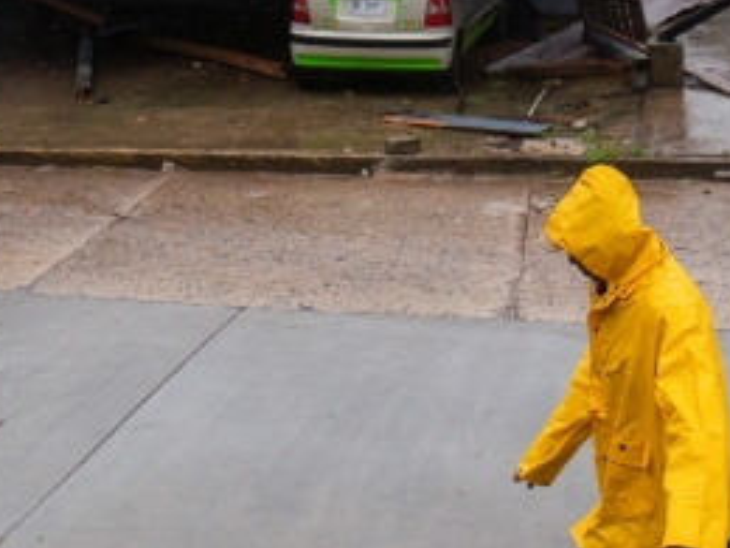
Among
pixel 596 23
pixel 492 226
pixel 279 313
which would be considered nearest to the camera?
pixel 279 313

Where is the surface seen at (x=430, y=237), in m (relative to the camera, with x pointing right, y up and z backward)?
(0.42, 0.23, -9.15)

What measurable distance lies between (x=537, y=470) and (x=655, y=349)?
1.78ft

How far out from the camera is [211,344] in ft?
24.2

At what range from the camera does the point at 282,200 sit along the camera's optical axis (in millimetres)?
10239

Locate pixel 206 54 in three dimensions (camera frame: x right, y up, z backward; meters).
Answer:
(-1.58, 2.20, -14.49)

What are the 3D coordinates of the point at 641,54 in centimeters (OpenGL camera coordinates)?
(241, 191, -1232)

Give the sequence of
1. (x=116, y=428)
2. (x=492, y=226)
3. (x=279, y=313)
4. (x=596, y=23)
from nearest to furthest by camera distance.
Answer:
(x=116, y=428)
(x=279, y=313)
(x=492, y=226)
(x=596, y=23)

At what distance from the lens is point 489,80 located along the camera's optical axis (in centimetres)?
1325

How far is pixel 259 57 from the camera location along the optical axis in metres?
14.5

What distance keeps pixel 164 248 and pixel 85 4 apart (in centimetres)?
821

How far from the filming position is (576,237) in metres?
3.68

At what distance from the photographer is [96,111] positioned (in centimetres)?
1305

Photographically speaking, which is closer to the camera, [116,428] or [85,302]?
[116,428]

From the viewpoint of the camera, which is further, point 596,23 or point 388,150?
point 596,23

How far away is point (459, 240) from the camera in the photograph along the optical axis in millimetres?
9062

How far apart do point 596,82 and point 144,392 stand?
7.04 meters

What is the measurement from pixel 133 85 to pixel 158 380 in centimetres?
742

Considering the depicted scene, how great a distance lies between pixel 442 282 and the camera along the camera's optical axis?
8.23 meters

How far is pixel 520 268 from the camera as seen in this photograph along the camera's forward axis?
8416 mm

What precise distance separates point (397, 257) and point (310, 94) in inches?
189

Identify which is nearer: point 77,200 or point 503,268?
point 503,268

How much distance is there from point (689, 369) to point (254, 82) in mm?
10554
